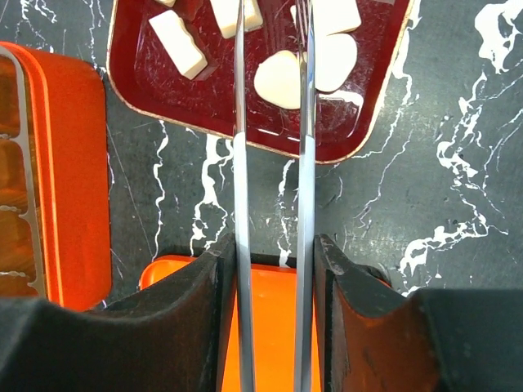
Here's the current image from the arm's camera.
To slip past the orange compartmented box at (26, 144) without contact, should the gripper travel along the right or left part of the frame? Right.
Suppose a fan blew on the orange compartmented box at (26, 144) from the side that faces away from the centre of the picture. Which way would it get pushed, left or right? Right.
